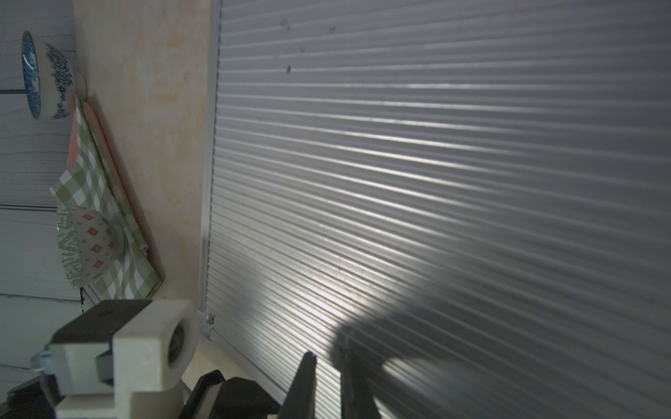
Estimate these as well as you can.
Query: How far from the camera would you say the spot at pixel (339, 166) is in inches?
Result: 3.2 inches.
Query: i need the depth for the spot at pixel (215, 87)
Report lengths in inches.
Result: 4.6 inches.
Query: Please report the distance between the lens and the spot at pixel (480, 364). Report lengths in inches.
Result: 2.5 inches.
